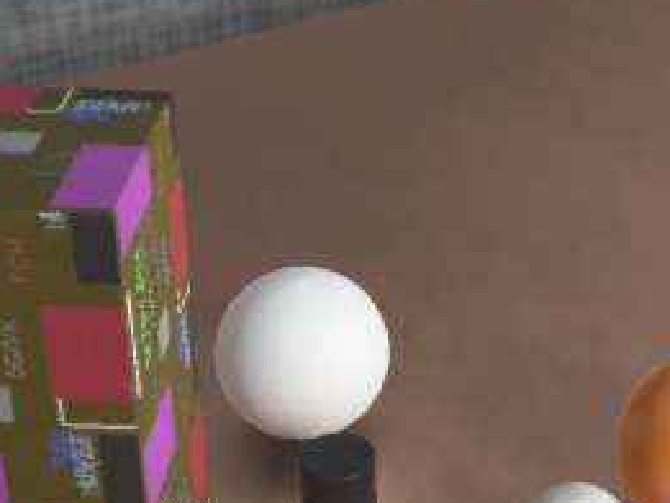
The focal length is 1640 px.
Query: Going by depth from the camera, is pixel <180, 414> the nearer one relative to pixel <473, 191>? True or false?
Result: true
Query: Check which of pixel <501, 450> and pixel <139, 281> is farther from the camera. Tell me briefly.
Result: In this photo, of pixel <501, 450> and pixel <139, 281>, the more distant one is pixel <501, 450>.
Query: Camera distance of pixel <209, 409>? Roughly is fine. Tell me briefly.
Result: Pixel <209, 409> lies at roughly 671 millimetres from the camera.
